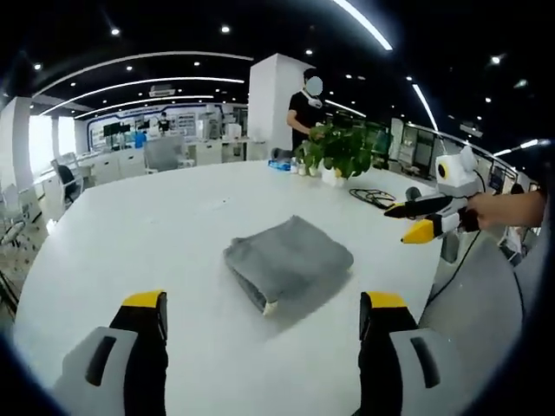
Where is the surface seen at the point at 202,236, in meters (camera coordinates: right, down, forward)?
(-0.157, 0.056, 0.396)

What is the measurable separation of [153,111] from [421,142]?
30.466ft

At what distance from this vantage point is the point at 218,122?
3187 millimetres

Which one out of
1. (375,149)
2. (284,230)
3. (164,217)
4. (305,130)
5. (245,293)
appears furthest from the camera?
(375,149)

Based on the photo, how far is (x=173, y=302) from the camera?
0.229 metres

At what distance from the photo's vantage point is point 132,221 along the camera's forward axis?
0.420 m

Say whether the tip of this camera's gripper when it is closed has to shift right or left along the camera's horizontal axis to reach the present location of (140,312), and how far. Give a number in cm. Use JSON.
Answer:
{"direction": "left", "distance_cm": 6.4}

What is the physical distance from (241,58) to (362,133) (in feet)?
13.156

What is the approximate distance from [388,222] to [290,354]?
52.1cm

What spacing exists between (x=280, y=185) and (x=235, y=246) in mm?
466

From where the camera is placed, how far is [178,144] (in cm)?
219.9

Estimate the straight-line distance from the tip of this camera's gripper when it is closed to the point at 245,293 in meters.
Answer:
0.166

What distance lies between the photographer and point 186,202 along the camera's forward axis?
55.6cm

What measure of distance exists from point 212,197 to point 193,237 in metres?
0.245

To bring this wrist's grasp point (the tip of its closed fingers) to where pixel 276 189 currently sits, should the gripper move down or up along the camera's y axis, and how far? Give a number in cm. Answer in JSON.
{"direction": "up", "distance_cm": 13.7}

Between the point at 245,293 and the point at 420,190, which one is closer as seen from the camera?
the point at 245,293

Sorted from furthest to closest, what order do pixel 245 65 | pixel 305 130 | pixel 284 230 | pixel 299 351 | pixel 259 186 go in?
pixel 245 65 > pixel 305 130 > pixel 259 186 > pixel 284 230 > pixel 299 351

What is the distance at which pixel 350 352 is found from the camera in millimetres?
172

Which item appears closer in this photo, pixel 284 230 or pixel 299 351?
pixel 299 351

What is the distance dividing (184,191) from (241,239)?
415 millimetres

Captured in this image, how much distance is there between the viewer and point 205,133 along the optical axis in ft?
10.302

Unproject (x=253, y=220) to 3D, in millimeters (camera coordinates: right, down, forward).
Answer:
(-47, 24, 481)

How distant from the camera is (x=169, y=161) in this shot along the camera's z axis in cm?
207.8

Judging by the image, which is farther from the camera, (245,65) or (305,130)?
(245,65)

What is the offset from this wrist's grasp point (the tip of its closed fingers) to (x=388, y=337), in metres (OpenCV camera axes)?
(0.054, 0.005, -0.071)

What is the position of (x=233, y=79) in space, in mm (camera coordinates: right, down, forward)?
(-1125, -3939, 4360)

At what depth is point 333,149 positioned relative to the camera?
28.52 inches
